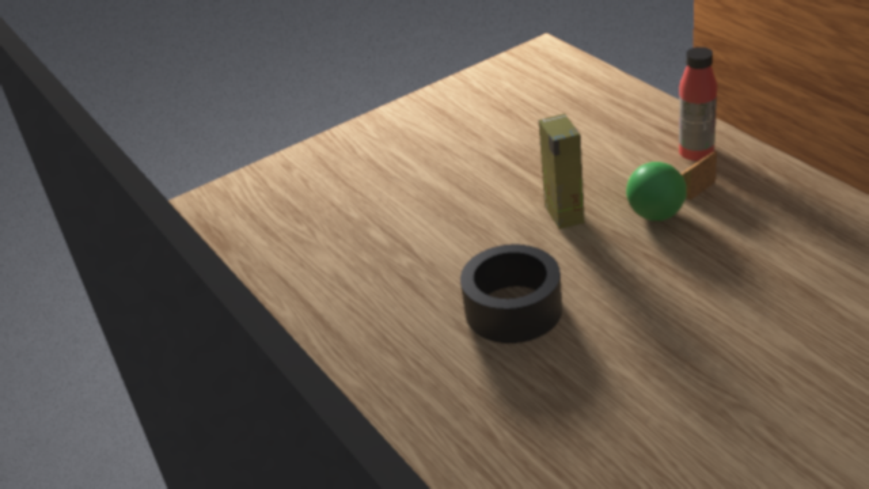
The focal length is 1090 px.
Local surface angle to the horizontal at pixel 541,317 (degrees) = 90
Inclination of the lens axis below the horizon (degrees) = 37
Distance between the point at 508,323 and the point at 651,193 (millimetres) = 236
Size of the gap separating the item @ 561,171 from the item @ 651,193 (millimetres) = 48
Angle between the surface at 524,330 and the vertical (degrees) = 0
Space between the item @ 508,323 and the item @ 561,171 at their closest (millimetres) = 92
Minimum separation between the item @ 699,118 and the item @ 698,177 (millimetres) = 20
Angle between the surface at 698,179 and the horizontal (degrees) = 90
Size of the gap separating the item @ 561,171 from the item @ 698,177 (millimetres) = 107
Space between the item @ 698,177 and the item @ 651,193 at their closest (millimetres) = 13
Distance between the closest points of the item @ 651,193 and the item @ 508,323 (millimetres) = 137
